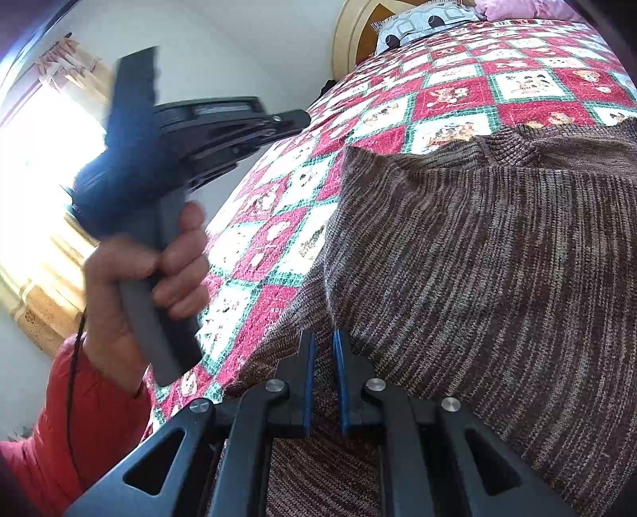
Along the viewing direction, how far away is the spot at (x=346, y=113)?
37.0 centimeters.

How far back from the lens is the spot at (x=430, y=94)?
21.1 centimeters.

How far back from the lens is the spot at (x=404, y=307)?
10.3 centimeters.

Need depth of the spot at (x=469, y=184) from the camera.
10.9 centimeters.

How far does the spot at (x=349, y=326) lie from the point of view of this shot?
11.6 centimeters.

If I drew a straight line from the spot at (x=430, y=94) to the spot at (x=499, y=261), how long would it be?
25.3 centimeters.

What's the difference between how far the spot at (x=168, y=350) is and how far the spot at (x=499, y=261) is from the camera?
3.4 centimeters.

